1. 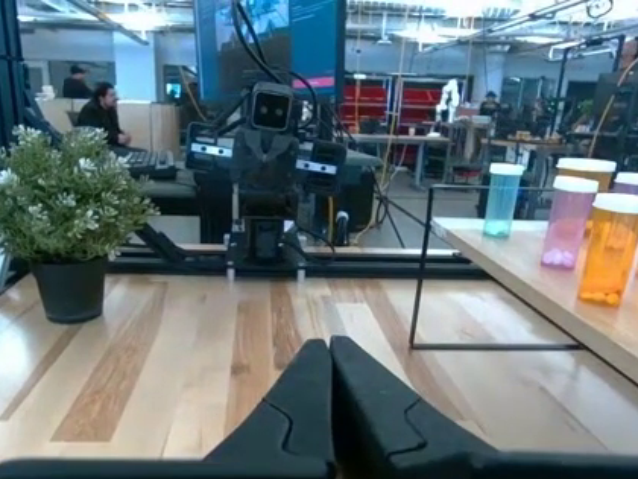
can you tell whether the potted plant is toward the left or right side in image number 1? left
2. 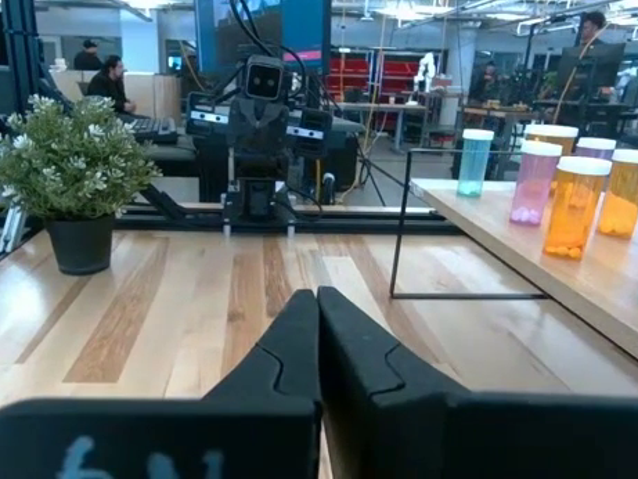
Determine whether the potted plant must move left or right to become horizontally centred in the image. right
